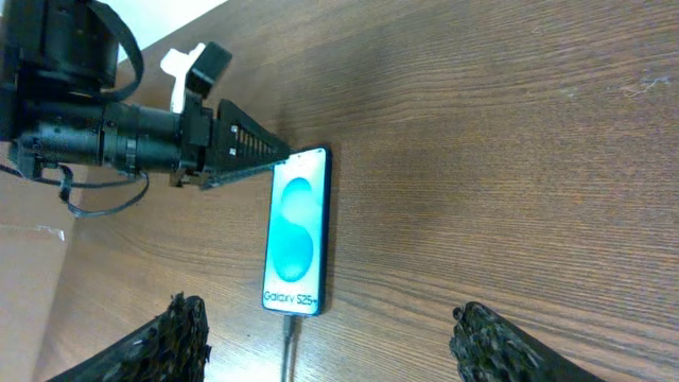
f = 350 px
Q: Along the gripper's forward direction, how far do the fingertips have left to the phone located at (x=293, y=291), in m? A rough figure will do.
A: Still 0.18 m.
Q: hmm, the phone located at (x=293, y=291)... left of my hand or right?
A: The phone located at (x=293, y=291)? left.
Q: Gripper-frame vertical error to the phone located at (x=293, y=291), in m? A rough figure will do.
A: The gripper should go 0.15 m down.
